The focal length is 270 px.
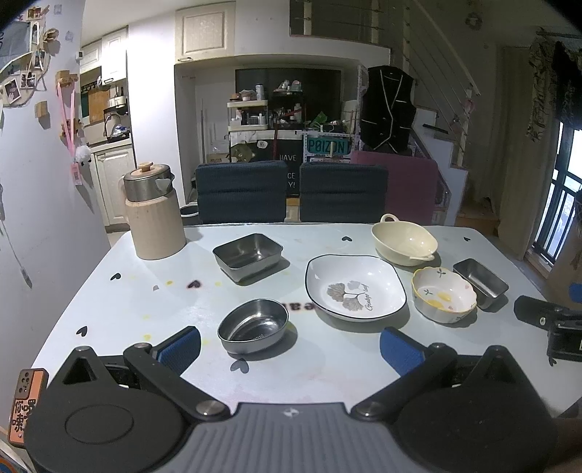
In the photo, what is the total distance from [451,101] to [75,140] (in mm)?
2683

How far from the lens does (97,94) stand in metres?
1.899

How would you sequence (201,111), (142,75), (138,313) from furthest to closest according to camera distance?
1. (201,111)
2. (142,75)
3. (138,313)

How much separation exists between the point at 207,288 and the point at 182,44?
2070mm

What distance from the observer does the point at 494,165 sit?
7.603 ft

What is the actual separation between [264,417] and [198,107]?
2759 mm

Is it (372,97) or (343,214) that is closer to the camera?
(343,214)

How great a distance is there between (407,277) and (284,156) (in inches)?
71.94

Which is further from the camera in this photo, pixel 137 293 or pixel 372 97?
pixel 372 97

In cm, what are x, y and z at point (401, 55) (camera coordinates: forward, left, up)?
(156.0, -89.1, 169.6)

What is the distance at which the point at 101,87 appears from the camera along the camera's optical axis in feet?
5.328

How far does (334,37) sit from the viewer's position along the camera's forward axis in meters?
1.529

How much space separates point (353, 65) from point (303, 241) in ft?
6.480

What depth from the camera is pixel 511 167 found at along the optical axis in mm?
2065

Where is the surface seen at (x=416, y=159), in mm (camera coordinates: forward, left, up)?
(1899, -1015, 853)

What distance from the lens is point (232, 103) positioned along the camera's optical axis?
6.231ft

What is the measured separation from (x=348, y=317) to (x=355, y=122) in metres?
1.962

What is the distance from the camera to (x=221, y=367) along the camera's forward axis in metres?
0.394

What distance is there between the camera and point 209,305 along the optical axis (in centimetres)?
51.0

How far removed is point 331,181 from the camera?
3.552ft

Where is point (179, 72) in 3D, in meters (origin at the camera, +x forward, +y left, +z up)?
(1.681, 0.910, 1.586)

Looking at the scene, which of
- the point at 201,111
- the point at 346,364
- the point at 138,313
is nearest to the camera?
the point at 346,364
